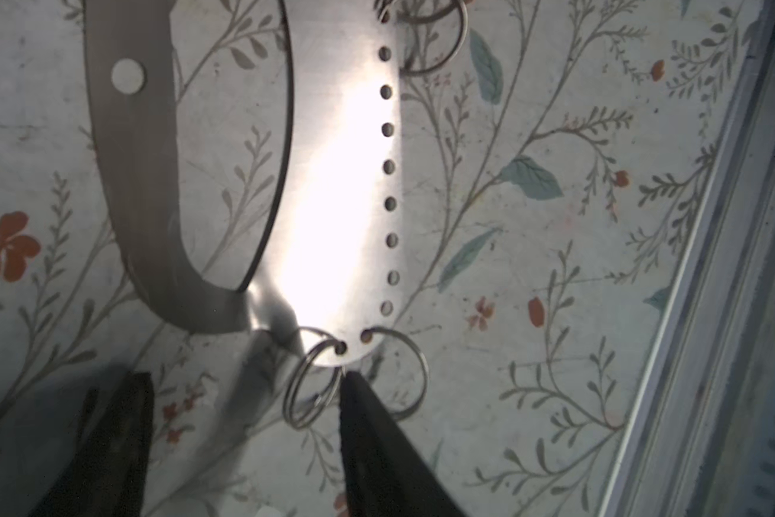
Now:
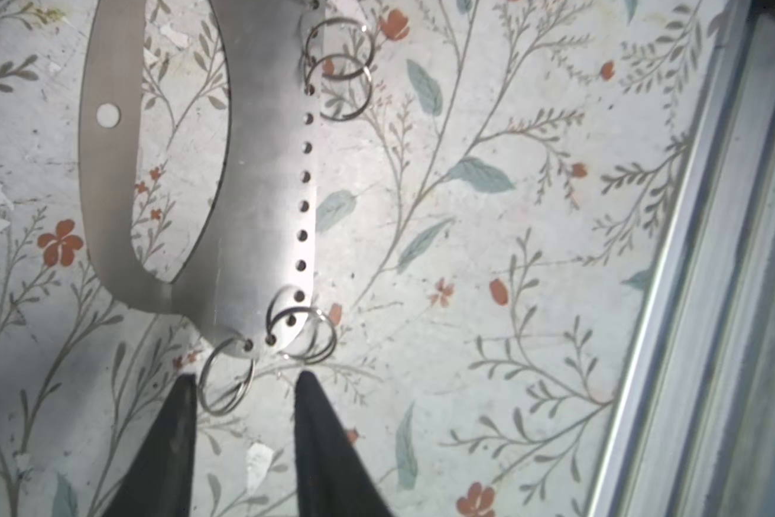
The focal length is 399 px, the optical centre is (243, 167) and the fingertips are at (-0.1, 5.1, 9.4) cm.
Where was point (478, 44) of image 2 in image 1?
[544, 22]
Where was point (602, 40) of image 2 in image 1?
[656, 35]
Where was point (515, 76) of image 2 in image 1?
[575, 65]
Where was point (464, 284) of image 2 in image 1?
[504, 304]
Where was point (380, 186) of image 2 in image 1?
[429, 185]
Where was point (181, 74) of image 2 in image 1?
[196, 13]
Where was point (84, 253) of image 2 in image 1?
[42, 262]
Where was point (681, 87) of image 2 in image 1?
[715, 96]
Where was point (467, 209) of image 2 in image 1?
[515, 217]
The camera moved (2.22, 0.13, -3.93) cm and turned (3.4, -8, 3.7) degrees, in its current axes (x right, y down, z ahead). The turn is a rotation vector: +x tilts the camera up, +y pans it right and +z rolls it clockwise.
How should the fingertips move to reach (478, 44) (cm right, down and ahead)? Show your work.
In image 1: (544, 22)
Lens distortion: small
Corrected for the turn = (544, 22) rotated by (-3.4, 8, -3.7) degrees = (623, 9)
Disparity in x = 623 − 478 = 145 px
Pixels from centre = 623 − 243 = 380 px
Depth = (focal length × move right − pixels from centre × move ahead) / disparity = (399 × 2.22 − 380 × (-3.93)) / 145 = (885.78 − (-1493.4)) / 145 = 2379.18 / 145 = 16.4 cm
Right of the camera ≈ 9.7 cm
Down from the camera ≈ -4.7 cm
From the fingertips = (right, down, depth) − fingertips = (9.7, -4.7, 16.4) − (-0.1, 5.1, 9.4) = (9.8, -9.8, 7.0) cm
Would closing now pinch that exact spot? no
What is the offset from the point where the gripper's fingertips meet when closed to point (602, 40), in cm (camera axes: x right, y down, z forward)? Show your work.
In image 1: (656, 35)
Lens distortion: small
Corrected for the turn = (656, 35) rotated by (-3.4, 8, -3.7) degrees = (769, 8)
Disparity in x = 769 − 602 = 167 px
Pixels from centre = 769 − 243 = 526 px
Depth = (focal length × move right − pixels from centre × move ahead) / disparity = (399 × 2.22 − 526 × (-3.93)) / 167 = (885.78 − (-2067.18)) / 167 = 2952.96 / 167 = 17.7 cm
Right of the camera ≈ 16.0 cm
Down from the camera ≈ -5.3 cm
From the fingertips = (right, down, depth) − fingertips = (16.0, -5.3, 17.7) − (-0.1, 5.1, 9.4) = (16.1, -10.4, 8.3) cm
Would closing now pinch that exact spot? no
